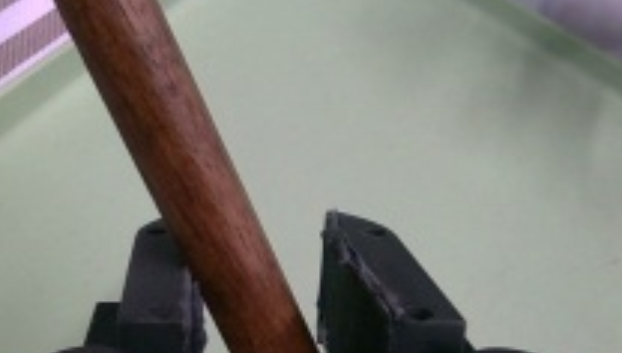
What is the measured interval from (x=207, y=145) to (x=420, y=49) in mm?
241

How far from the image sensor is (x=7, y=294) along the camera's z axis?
153mm

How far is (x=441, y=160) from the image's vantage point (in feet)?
0.863

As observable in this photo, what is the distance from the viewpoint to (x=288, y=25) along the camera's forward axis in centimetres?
27.9

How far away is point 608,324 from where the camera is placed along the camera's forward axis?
24.2 cm

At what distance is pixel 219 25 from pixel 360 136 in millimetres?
71

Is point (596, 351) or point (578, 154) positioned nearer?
point (596, 351)

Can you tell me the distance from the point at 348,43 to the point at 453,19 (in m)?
0.075

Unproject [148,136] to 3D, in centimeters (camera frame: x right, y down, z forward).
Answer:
(-2.1, -0.5, 8.0)

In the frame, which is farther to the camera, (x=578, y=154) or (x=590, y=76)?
(x=590, y=76)

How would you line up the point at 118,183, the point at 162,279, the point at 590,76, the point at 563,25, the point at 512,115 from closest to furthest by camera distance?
the point at 162,279, the point at 118,183, the point at 512,115, the point at 590,76, the point at 563,25

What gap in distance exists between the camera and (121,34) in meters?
0.078

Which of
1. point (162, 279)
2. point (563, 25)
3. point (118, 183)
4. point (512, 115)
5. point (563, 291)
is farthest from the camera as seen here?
point (563, 25)

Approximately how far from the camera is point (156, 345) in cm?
7.1

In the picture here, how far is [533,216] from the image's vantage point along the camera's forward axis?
26.5 centimetres

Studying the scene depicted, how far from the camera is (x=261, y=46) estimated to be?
0.862ft

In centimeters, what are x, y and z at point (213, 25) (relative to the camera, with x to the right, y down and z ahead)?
(-3.9, -6.0, 25.9)

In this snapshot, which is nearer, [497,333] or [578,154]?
[497,333]

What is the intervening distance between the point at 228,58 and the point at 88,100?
0.063 metres

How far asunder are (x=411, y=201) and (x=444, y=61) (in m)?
0.096

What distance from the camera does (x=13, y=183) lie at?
0.174 meters

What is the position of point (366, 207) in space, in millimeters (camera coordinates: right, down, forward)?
(18, 11, 229)

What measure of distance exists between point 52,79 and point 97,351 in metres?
0.151
